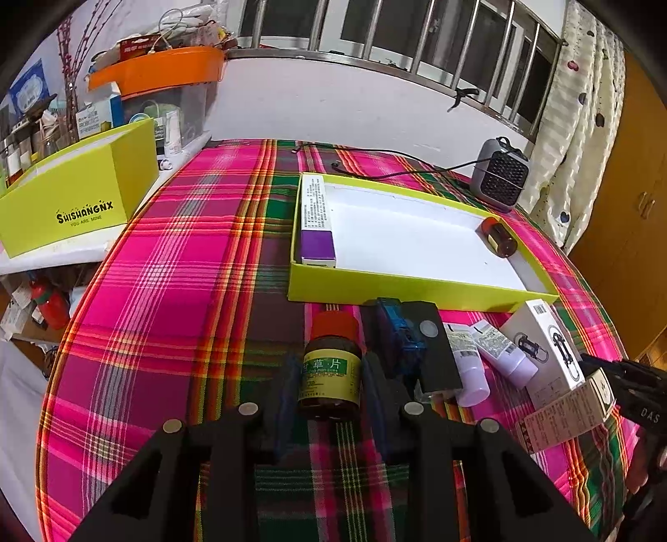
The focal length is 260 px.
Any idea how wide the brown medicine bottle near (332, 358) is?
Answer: approximately 1.0 inches
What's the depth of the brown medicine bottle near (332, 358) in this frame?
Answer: approximately 4.2 inches
